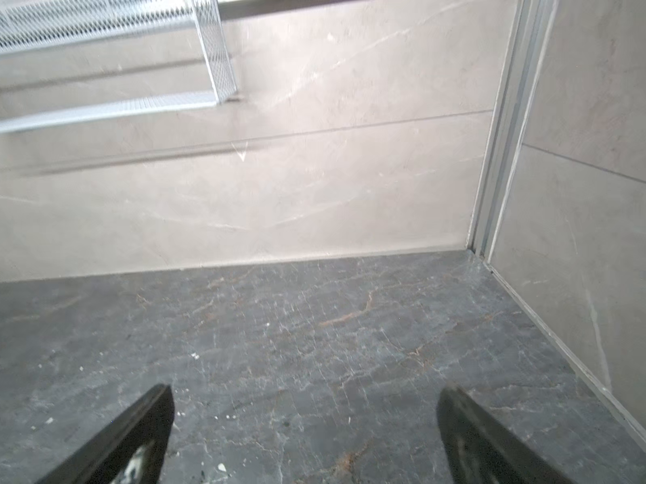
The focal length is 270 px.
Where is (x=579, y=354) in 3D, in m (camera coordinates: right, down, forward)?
(0.348, 0.143, 0.392)

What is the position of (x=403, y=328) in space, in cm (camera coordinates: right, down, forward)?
(11.2, 11.6, 39.3)

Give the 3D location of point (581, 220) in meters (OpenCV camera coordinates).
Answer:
(0.336, -0.027, 0.378)

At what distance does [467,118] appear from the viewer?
0.474 meters

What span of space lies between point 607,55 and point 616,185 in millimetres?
139

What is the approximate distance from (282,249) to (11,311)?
1.740 feet

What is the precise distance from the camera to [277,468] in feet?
0.854

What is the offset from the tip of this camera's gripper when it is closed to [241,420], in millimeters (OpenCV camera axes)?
(-85, 136, 205)

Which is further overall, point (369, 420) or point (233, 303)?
point (233, 303)

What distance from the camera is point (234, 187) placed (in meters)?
0.516

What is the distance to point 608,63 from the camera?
333 millimetres

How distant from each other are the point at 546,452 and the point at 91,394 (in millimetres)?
511

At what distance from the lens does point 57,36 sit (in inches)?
14.30

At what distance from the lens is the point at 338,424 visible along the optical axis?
11.44 inches

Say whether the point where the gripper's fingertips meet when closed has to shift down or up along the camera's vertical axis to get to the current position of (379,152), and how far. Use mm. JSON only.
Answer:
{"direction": "up", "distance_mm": 201}

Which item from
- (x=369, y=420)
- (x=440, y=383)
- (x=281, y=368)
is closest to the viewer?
(x=369, y=420)

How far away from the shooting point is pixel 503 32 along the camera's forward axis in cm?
42.3

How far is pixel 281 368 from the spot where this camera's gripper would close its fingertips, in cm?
28.1

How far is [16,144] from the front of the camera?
18.46 inches

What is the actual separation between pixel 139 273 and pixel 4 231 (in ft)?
1.025

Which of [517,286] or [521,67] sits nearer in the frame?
[521,67]

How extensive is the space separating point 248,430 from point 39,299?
543mm

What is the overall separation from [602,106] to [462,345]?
0.313m

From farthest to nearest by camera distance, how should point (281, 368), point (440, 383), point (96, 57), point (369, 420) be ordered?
1. point (96, 57)
2. point (281, 368)
3. point (440, 383)
4. point (369, 420)

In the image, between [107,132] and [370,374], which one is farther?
[107,132]

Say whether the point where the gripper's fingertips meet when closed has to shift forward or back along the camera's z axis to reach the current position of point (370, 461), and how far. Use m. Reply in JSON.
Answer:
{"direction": "forward", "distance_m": 0.168}

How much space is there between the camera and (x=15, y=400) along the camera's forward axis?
0.330 metres
